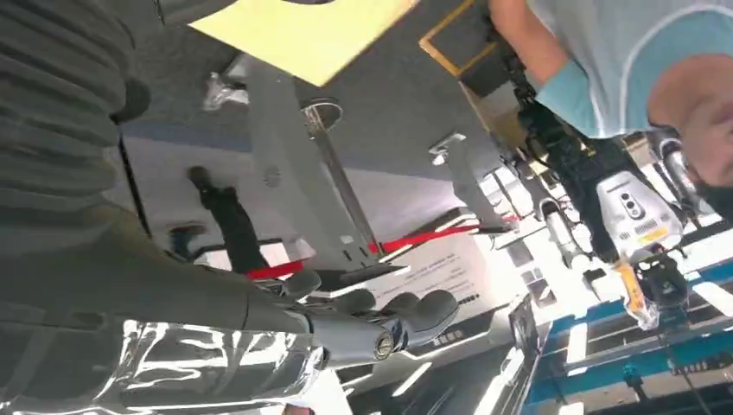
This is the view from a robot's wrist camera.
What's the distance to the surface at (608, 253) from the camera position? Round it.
The surface at (608, 253) sits 180 centimeters from the camera.
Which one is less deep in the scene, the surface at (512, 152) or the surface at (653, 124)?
Comparing the surface at (512, 152) with the surface at (653, 124), the nearer to the camera is the surface at (653, 124).
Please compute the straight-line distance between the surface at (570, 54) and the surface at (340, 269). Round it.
The distance from the surface at (570, 54) to the surface at (340, 269) is 91 centimeters.
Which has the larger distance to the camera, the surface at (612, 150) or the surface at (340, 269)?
Ranking the surface at (612, 150) and the surface at (340, 269) by depth, the farther comes out as the surface at (612, 150).
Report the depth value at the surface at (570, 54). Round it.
The camera sees the surface at (570, 54) at a depth of 75 centimeters.
